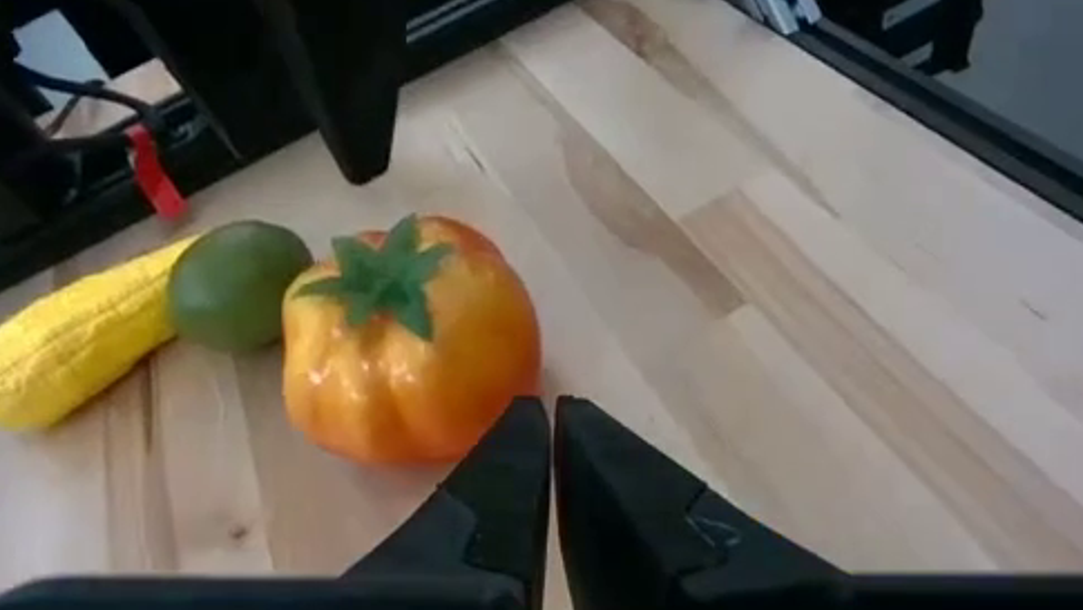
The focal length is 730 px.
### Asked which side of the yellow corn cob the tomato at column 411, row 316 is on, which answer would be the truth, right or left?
right

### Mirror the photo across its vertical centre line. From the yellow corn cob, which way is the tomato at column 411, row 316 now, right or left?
left

